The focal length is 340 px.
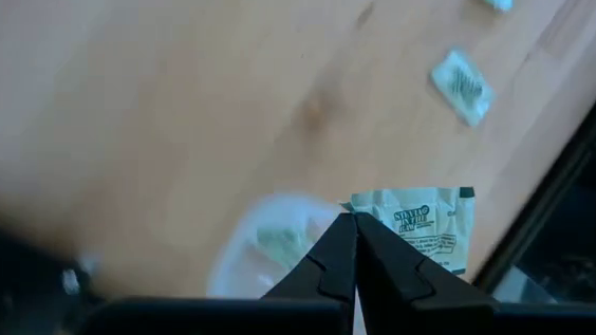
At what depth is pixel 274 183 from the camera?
0.27 m

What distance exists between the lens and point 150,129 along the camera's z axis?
242mm

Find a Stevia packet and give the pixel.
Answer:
(424,224)

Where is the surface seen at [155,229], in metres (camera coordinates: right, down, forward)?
(-0.105, 0.046, 0.255)

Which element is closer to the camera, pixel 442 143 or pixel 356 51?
pixel 356 51

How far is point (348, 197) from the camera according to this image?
282 millimetres

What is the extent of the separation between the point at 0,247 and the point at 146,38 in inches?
6.24

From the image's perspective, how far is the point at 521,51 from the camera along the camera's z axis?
29.1cm

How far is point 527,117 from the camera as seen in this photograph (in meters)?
0.30

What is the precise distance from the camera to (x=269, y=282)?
0.916 ft

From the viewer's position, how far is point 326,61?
25.8cm

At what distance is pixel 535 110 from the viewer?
305mm

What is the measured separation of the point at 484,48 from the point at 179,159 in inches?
10.41

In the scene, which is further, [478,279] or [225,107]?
[478,279]

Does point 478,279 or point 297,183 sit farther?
point 478,279

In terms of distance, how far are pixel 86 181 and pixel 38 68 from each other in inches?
3.05

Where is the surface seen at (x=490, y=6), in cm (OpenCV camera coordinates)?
(16.1, -13.4, 27.7)

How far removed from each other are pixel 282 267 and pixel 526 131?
25.5cm
